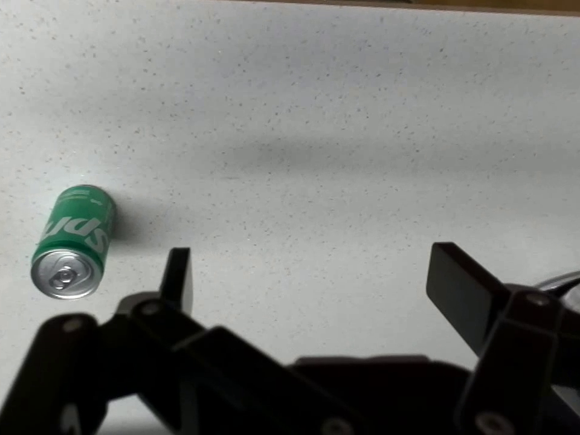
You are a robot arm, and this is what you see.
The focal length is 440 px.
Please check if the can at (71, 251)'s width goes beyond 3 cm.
yes
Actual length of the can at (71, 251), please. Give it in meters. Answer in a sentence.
Lengthwise, the can at (71, 251) comes in at around 0.111 m.
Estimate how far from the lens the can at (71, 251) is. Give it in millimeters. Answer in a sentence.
The can at (71, 251) has a depth from the camera of 345 mm.
